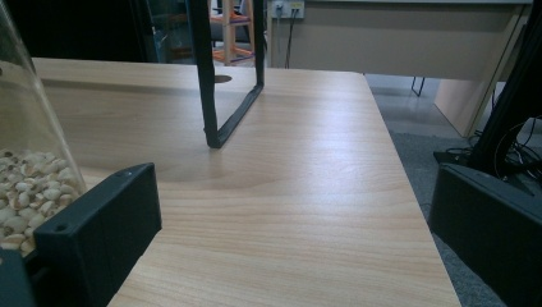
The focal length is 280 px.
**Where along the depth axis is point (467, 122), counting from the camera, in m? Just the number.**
1.51

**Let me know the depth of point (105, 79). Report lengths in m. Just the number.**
0.45

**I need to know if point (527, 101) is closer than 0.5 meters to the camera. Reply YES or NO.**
NO

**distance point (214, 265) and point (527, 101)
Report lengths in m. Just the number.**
1.32

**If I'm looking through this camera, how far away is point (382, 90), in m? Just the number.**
2.25

